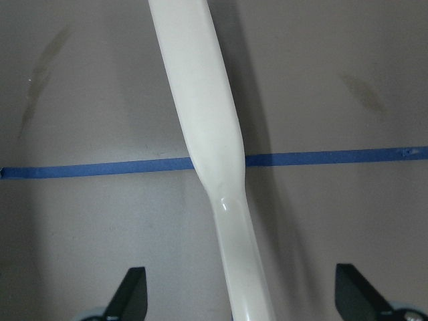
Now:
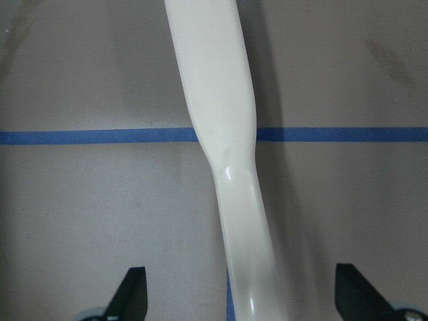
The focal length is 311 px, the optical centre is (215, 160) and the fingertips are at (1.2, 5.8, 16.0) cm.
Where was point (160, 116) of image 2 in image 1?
[165, 148]
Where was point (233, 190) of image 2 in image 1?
[228, 218]
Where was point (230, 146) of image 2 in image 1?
[223, 180]
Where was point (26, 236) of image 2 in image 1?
[57, 256]
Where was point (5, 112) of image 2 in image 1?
[32, 150]
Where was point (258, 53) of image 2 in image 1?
[246, 90]
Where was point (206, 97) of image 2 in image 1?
[201, 140]
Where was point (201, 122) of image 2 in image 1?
[198, 160]
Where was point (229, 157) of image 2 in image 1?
[223, 190]
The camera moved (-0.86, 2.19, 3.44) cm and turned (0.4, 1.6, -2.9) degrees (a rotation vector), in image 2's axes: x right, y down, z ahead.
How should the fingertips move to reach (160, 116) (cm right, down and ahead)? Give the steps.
Match in image 1: (165, 148)
Lens distortion: small
Without the rotation = (165, 148) rotated by (-0.4, -1.6, 2.9) degrees = (157, 147)
Parallax in y = 147 - 116 = 31 px
Pixels from centre = 147 - 160 = -13 px
Depth = (focal length · move down - pixels from centre · move ahead) / parallax = (311 · 2.19 - (-13) · 3.44) / 31 = (681.09 - (-44.72)) / 31 = 725.81 / 31 = 23.4 cm
Right of the camera = (x - centre x) · depth / focal length = (160 - 215) · 23.4 / 311 = -4.1 cm
Down from the camera = (y - centre y) · depth / focal length = (116 - 160) · 23.4 / 311 = -3.3 cm
Offset = (right, down, depth) - fingertips = (-4.1, -3.3, 23.4) - (1.2, 5.8, 16.0) = (-5.3, -9.1, 7.4) cm
Between the fingers? no
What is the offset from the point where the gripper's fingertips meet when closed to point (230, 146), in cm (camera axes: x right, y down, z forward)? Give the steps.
Match in image 1: (223, 180)
Lens distortion: small
Without the rotation = (223, 180) rotated by (-0.4, -1.6, 2.9) degrees = (213, 182)
Parallax in y = 182 - 146 = 36 px
Pixels from centre = 182 - 160 = 22 px
Depth = (focal length · move down - pixels from centre · move ahead) / parallax = (311 · 2.19 - 22 · 3.44) / 36 = (681.09 - 75.68) / 36 = 605.41 / 36 = 16.8 cm
Right of the camera = (x - centre x) · depth / focal length = (230 - 215) · 16.8 / 311 = 0.8 cm
Down from the camera = (y - centre y) · depth / focal length = (146 - 160) · 16.8 / 311 = -0.8 cm
Offset = (right, down, depth) - fingertips = (0.8, -0.8, 16.8) - (1.2, 5.8, 16.0) = (-0.4, -6.6, 0.8) cm
Between the fingers? no
